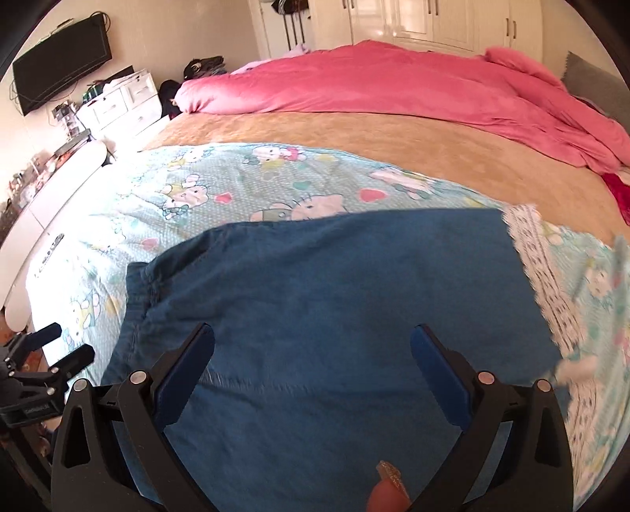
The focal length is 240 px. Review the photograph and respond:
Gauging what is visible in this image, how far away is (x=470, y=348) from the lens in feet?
0.518

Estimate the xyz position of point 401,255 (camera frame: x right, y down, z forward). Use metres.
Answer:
(0.086, -0.004, 0.222)

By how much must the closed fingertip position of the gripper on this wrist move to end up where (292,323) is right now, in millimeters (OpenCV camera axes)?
(-17, 16, 65)

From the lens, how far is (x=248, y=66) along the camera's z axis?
2.405ft

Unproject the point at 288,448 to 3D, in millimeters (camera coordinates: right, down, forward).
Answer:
(-17, 133, 132)

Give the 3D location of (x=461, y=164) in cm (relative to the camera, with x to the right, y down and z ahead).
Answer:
(25.3, -16.0, 33.0)

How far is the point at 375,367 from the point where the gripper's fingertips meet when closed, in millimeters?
68

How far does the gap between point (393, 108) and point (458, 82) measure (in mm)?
217

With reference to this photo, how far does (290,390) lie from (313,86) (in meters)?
0.637

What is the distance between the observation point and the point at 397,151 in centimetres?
36.5

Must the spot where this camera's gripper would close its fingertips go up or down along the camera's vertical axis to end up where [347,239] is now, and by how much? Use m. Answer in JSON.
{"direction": "up", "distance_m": 0.057}

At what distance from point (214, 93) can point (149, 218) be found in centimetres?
51.7

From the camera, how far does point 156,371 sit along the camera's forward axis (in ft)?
0.212

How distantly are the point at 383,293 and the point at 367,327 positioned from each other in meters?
0.035

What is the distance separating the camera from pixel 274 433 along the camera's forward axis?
0.458 feet

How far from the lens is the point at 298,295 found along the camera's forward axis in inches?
8.27

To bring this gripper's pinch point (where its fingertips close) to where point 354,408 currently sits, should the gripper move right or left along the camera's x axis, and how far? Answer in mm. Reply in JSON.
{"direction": "right", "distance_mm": 29}

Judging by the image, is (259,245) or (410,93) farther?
(410,93)

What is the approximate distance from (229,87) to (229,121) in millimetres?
127

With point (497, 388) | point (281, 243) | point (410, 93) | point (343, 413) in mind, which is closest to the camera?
point (497, 388)

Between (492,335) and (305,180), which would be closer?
(492,335)

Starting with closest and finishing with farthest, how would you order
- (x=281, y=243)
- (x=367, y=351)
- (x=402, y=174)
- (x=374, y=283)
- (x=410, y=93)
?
1. (x=367, y=351)
2. (x=374, y=283)
3. (x=281, y=243)
4. (x=402, y=174)
5. (x=410, y=93)

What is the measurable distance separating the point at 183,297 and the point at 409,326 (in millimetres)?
208

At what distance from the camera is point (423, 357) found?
0.297 feet

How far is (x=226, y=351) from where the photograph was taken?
18.3 centimetres

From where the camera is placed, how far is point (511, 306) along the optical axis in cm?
17.6

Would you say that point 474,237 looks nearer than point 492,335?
No
